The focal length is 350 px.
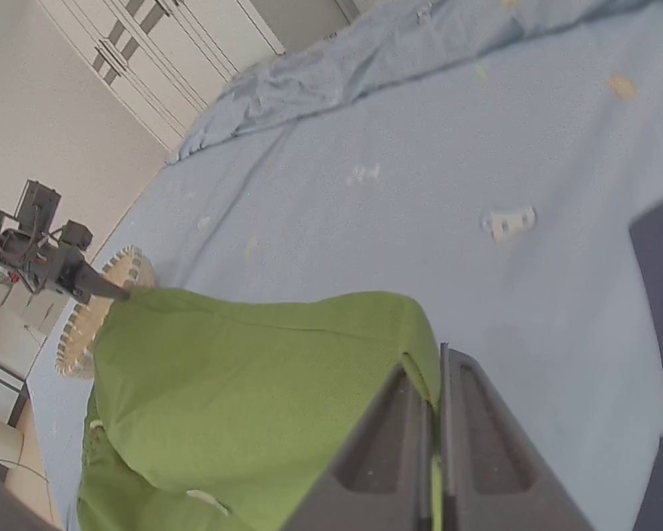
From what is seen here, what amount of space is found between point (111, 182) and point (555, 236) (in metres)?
3.830

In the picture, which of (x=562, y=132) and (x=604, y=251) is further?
(x=562, y=132)

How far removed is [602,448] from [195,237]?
0.683m

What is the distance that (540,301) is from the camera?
0.721 feet

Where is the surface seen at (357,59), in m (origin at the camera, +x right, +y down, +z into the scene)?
(0.036, -0.395, 0.598)

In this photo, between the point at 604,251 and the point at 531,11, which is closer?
the point at 604,251

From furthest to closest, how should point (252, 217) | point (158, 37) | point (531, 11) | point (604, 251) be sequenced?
point (158, 37), point (252, 217), point (531, 11), point (604, 251)

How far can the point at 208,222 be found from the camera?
68.3cm

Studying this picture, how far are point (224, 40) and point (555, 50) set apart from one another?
4.693ft

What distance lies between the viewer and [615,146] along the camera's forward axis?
0.730 ft

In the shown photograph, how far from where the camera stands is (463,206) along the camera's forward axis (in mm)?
310

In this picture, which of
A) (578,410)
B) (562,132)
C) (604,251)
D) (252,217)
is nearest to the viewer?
(578,410)

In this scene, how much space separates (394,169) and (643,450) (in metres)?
0.370

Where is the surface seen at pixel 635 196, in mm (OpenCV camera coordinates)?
(230, -42, 195)

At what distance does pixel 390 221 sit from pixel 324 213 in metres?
0.116

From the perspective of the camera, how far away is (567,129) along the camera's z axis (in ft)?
0.878

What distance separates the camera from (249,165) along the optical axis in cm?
72.9

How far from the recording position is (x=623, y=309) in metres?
0.176

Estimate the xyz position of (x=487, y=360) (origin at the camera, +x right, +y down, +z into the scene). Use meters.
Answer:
(0.105, 0.071, 0.228)

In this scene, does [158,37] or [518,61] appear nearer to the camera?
[518,61]

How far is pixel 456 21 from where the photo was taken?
1.468ft

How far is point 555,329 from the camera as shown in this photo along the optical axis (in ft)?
0.669

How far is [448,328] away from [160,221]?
874mm
